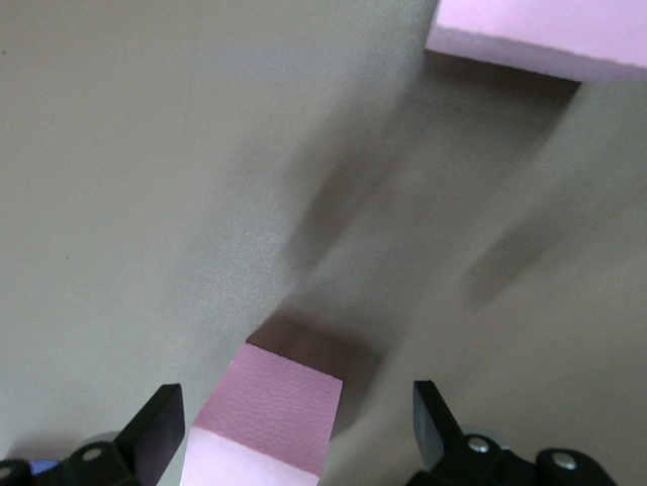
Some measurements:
fingertips to the pink block @ (261, 430): 31 millimeters
